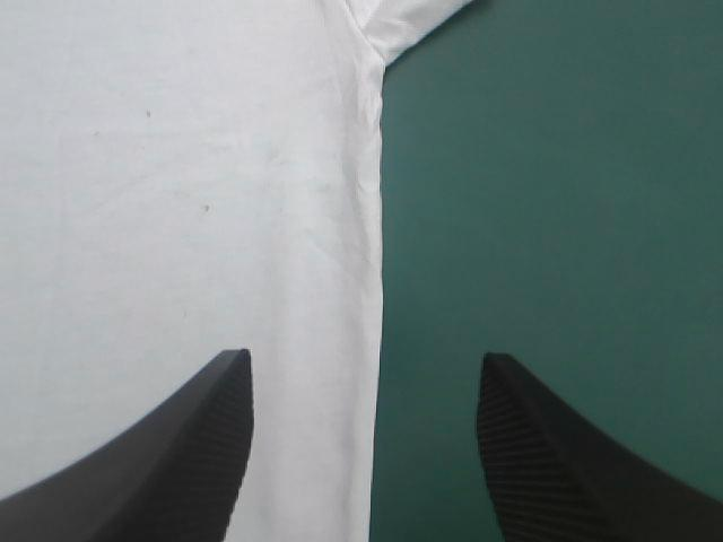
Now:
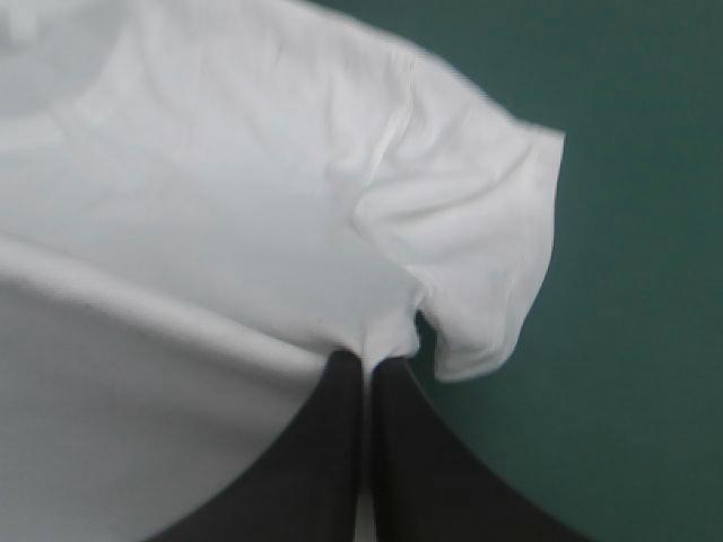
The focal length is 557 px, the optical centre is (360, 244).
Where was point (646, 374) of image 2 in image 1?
[580, 219]
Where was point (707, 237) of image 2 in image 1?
[636, 77]
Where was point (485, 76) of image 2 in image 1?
out of view
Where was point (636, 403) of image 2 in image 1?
[571, 249]
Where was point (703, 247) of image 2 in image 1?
[632, 87]
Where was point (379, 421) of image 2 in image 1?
on the gripper
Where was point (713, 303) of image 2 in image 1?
[642, 143]
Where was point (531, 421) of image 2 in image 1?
[468, 275]
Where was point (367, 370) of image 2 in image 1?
on the gripper
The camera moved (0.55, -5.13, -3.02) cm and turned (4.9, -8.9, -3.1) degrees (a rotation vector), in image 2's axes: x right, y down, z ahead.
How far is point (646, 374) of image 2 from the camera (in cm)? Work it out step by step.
In image 1: (580, 219)
Lens distortion: small
With the camera's turn undone = (580, 219) rotated by (-4.9, 8.9, 3.1) degrees = (688, 282)
Disparity in y = 282 - 374 = -92 px
Pixels from centre = 282 - 244 = 38 px
Depth = (focal length * move down - pixels from centre * move ahead) / disparity = (557 * (-5.13) - 38 * (-3.02)) / (-92) = (-2857.41 - (-114.76)) / (-92) = -2742.65 / (-92) = 29.8 cm
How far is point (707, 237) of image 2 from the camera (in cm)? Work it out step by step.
In image 1: (636, 77)
Lens distortion: small
With the camera's turn undone = (636, 77) rotated by (-4.9, 8.9, 3.1) degrees = (754, 133)
Disparity in y = 133 - 237 = -104 px
Pixels from centre = 133 - 244 = -111 px
Depth = (focal length * move down - pixels from centre * move ahead) / disparity = (557 * (-5.13) - (-111) * (-3.02)) / (-104) = (-2857.41 - 335.22) / (-104) = -3192.63 / (-104) = 30.7 cm
